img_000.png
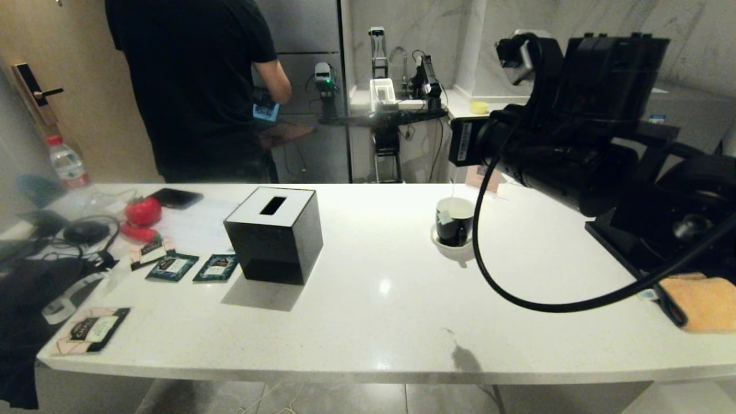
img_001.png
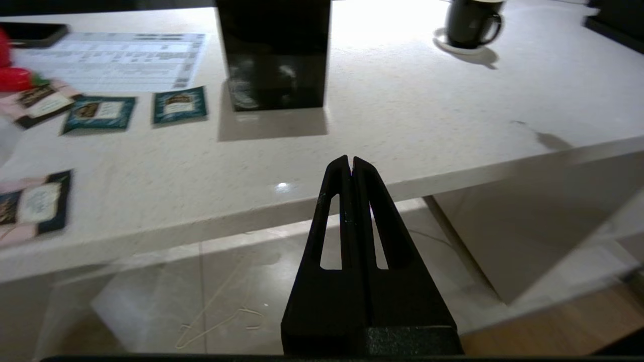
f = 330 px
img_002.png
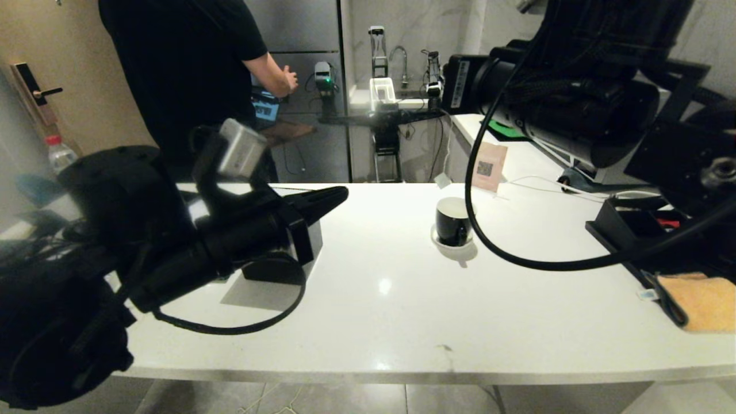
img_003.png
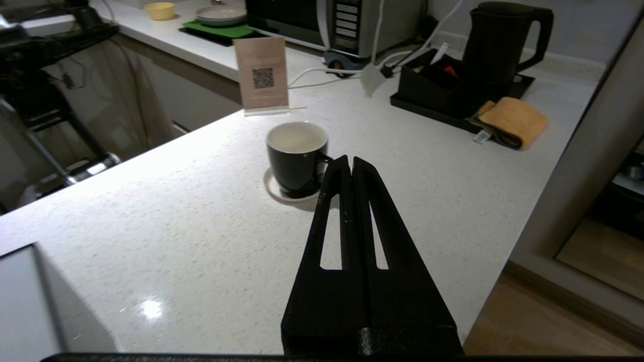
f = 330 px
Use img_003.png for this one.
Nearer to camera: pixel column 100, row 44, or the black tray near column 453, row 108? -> The black tray near column 453, row 108.
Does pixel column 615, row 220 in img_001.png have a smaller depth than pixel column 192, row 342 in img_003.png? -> No.
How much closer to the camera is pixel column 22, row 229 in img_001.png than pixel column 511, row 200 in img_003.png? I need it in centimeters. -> 23.9cm.
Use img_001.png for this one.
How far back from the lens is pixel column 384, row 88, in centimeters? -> Approx. 52.3cm.
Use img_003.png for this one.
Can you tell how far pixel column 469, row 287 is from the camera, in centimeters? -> Approx. 40.4cm.
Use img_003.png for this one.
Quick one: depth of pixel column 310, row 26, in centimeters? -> Approx. 95.0cm.
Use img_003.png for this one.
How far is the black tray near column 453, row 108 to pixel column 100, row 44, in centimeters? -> Approx. 150.4cm.
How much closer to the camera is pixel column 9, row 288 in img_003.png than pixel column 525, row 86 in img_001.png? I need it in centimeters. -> 31.8cm.
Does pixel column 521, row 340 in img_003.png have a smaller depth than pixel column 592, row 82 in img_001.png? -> No.
